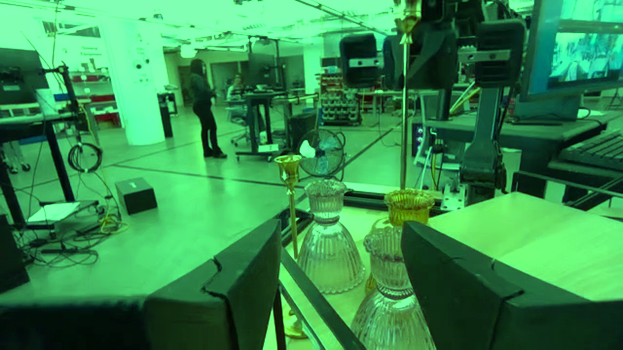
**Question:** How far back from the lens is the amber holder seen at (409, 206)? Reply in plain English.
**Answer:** Its depth is about 0.24 m.

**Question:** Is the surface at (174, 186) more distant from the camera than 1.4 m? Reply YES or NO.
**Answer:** YES

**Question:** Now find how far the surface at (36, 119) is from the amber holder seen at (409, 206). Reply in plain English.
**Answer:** That's roughly 2.72 m.

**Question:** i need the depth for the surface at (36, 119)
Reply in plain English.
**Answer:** I'd estimate 2.10 m.

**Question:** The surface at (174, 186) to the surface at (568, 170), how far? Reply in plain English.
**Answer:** Close to 3.22 m.

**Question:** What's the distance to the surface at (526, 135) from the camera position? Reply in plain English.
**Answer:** The camera is 0.84 m from the surface at (526, 135).

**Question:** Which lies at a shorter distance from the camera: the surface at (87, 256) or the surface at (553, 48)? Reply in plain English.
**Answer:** The surface at (553, 48) is closer.

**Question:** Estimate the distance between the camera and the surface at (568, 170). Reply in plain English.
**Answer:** 0.75 m from the camera.

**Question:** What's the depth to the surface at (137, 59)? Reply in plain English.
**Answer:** Somewhere near 4.27 m.

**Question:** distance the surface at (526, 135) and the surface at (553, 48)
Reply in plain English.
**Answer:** roughly 0.22 m

